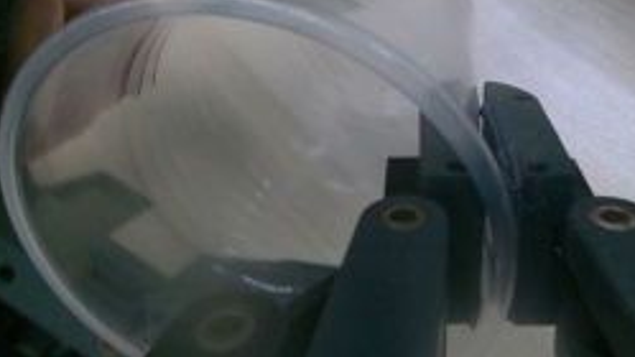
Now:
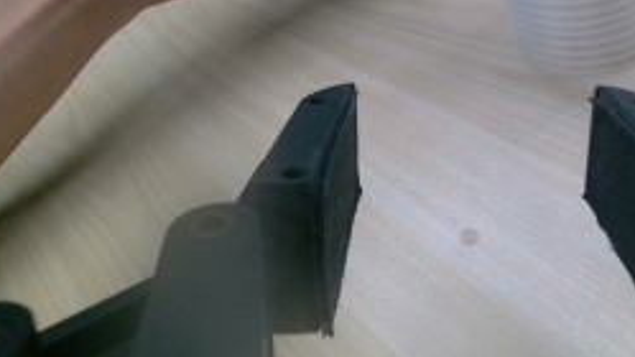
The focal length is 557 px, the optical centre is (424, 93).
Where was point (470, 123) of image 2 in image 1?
[518, 16]
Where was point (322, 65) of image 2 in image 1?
out of view
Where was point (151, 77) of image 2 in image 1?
out of view
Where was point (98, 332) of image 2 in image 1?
on the gripper
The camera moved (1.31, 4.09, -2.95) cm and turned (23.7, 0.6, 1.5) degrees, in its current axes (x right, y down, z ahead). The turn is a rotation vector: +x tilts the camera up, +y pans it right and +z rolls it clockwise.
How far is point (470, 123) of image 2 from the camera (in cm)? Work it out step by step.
In image 1: (518, 16)
Lens distortion: small
Corrected for the turn = (518, 16) rotated by (-23.7, -0.6, -1.5) degrees = (516, 248)
Disparity in y = 248 - 123 = 125 px
Pixels from centre = 248 - 93 = 155 px
Depth = (focal length * move down - pixels from centre * move ahead) / disparity = (557 * 4.09 - 155 * (-2.95)) / 125 = (2278.13 - (-457.25)) / 125 = 2735.38 / 125 = 21.9 cm
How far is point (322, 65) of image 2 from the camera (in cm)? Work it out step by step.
In image 1: out of view, so can't triangulate
Depth ~ 28.2 cm
